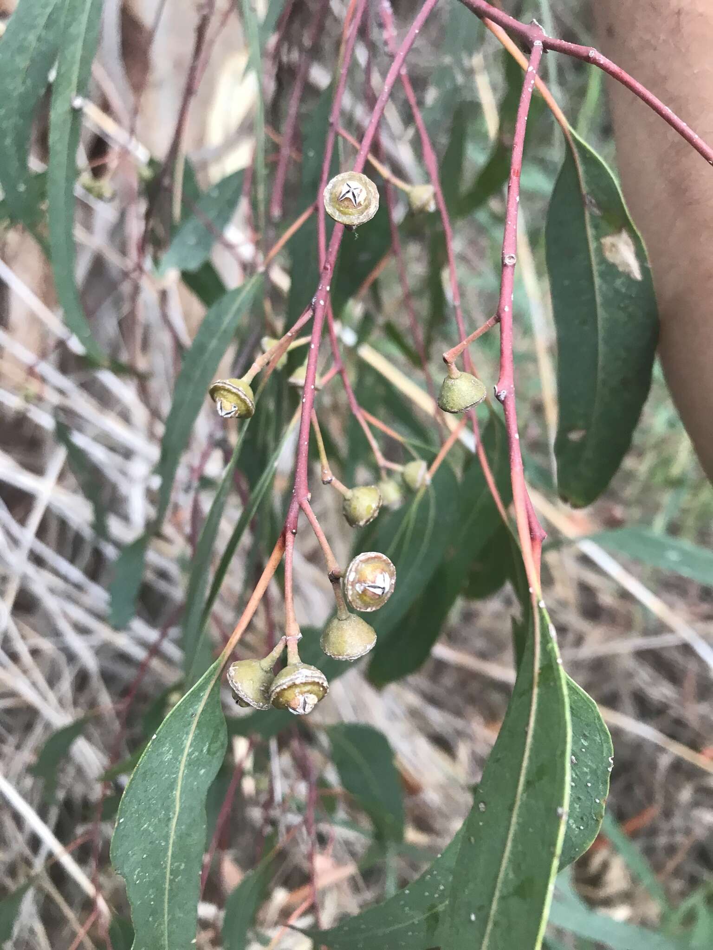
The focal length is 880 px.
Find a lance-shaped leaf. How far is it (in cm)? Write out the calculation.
Pixel: (597, 322)
Opposite edges: (571, 131), (597, 496)
Apparent span = sqrt((597 - 571)^2 + (496 - 131)^2) = 366 px
Physical span: about 6.5 cm
Distance from the camera = focal length * physical span / apparent span = 880 * 6.5 / 366 = 15.6 cm
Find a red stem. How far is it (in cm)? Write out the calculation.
Pixel: (503, 315)
Opposite edges: (533, 42), (533, 589)
Apparent span = 589 - 42 = 547 px
Physical span: about 6.5 cm
Distance from the camera = focal length * physical span / apparent span = 880 * 6.5 / 547 = 10.5 cm
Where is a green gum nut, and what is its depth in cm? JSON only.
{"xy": [299, 688], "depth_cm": 11.1}
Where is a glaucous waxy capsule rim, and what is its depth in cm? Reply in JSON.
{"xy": [378, 582], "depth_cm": 11.7}
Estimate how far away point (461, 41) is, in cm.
21.6
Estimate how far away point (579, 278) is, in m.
0.157
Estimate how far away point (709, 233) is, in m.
0.137
